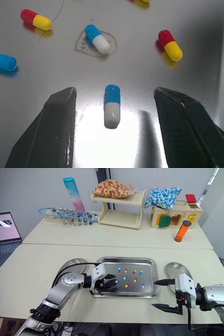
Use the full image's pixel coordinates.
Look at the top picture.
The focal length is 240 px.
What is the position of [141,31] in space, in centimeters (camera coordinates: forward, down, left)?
(14.2, -3.2, -1.8)

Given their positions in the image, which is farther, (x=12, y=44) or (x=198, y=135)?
(x=12, y=44)

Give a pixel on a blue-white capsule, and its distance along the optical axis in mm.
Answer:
[112,104], 111 mm

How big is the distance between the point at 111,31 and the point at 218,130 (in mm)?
90

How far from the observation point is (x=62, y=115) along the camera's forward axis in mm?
74

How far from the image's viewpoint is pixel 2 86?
0.12 metres

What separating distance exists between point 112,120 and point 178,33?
0.232 ft

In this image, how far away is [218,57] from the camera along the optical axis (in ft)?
0.45

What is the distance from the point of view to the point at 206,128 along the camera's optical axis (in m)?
0.07

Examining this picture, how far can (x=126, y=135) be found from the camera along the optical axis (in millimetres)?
110

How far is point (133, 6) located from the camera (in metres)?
0.15

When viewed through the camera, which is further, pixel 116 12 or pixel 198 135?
pixel 116 12

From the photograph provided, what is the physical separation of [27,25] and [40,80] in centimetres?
4.0

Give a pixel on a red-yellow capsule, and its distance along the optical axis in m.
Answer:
(170, 45), 0.129 m

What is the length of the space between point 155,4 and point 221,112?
0.08m

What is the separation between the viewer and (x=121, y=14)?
5.82 inches

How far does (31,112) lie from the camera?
110 mm

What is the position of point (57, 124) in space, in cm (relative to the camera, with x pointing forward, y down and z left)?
(7.1, 1.2, 1.7)

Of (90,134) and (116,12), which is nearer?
(90,134)
